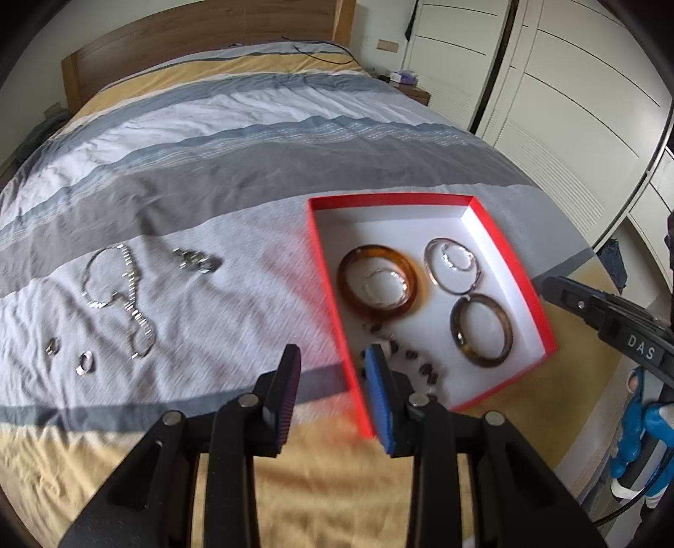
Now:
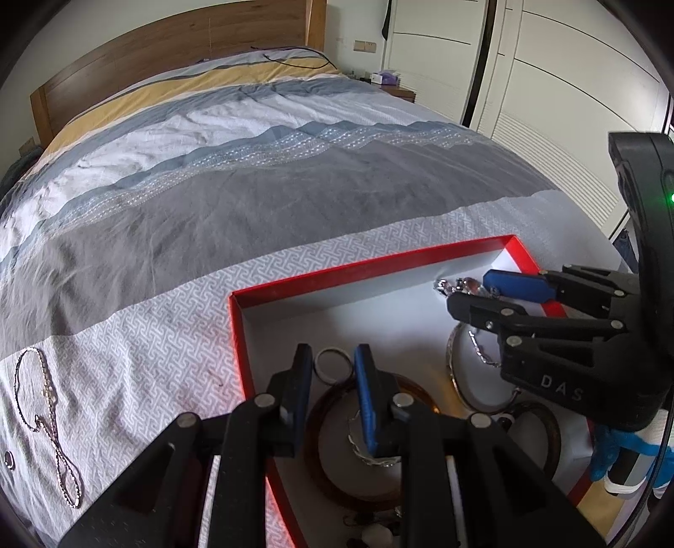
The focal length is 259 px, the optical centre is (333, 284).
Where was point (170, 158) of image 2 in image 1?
[229, 129]
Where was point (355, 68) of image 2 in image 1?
[377, 65]
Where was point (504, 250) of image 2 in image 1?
[469, 207]
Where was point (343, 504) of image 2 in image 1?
[362, 320]
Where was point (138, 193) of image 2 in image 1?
[209, 150]
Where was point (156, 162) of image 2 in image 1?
[217, 130]
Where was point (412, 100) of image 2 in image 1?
[425, 101]
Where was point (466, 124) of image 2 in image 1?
[472, 129]
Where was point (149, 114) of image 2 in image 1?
[190, 90]
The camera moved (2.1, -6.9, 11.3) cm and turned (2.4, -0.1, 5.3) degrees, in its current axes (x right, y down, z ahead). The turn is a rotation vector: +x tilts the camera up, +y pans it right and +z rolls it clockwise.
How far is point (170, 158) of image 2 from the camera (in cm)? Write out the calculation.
Same point in image 1: (229, 129)
Lens distortion: too large to triangulate
Depth: about 29.1 cm
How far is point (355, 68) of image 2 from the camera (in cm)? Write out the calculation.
Same point in image 1: (377, 65)
Lens distortion: too large to triangulate
Depth: about 128.1 cm
